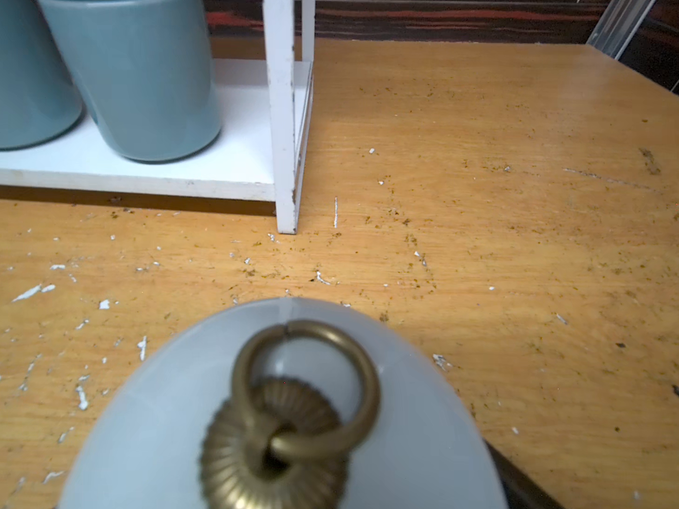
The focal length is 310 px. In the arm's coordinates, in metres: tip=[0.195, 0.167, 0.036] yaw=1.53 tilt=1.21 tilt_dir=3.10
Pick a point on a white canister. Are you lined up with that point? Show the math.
White canister: pixel (159, 453)
Going straight down, the gripper lands at: (297, 477)
Error right in the picture ~ -0.025 m
Error up in the picture ~ -0.012 m (measured in the arm's xy plane; from this camera angle, the point appears above the landing spot)
Picture right, in the arm's axes = (cos(yaw), sin(yaw)) = (cos(1.53), sin(1.53)) = (0.041, 0.999)
Picture up, in the arm's axes = (-sin(yaw), cos(yaw)) = (-0.999, 0.041)
Move = error right * picture right + error up * picture up = -0.025 * (0.041, 0.999) + (-0.012) * (-0.999, 0.041) = (0.011, -0.025) m
Target = tip + move = (0.195, 0.167) + (0.011, -0.025) = (0.206, 0.142) m
Distance to move = sqrt(0.011**2 + (-0.025)**2) = 0.027 m
Lined up (within 0.02 m)? 0.027 >= 0.02, so no
